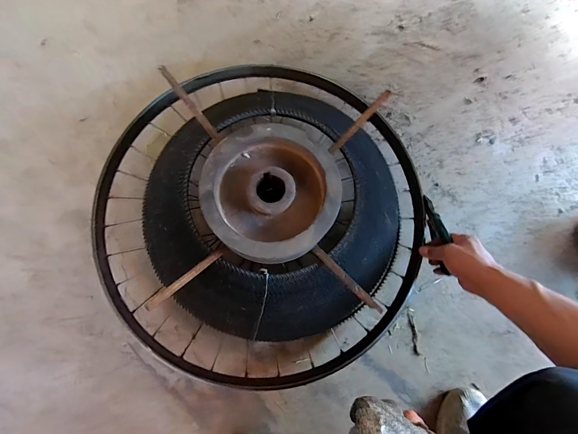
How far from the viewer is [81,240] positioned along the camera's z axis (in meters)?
0.605

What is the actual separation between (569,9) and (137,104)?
110.4cm

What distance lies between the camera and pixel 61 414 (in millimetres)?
541

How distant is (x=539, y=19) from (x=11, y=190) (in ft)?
4.304

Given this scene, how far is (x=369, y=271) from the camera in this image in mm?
512

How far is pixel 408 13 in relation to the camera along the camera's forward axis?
2.503 feet

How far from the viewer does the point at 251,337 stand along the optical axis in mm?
503

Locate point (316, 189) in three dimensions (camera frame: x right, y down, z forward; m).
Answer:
(0.040, -0.040, 0.437)

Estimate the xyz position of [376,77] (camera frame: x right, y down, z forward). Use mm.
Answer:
(213, -341, 727)

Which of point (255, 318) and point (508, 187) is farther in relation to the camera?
point (508, 187)

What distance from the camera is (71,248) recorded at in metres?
0.601

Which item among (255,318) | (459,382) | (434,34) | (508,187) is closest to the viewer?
(255,318)

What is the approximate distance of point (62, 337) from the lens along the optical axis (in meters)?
0.562

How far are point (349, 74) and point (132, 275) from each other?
0.688 m

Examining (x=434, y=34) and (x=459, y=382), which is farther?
(x=434, y=34)

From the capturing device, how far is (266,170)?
1.374 ft

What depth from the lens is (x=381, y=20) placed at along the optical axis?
0.758 meters

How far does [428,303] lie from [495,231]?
22.0cm

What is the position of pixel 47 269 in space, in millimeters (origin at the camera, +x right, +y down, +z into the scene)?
(-502, 110, 591)

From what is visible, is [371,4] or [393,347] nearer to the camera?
[393,347]

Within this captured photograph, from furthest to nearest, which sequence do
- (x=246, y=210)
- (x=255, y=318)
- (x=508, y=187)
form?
(x=508, y=187) → (x=255, y=318) → (x=246, y=210)

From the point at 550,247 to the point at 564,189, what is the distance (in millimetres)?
141

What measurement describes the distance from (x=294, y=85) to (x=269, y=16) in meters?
0.233
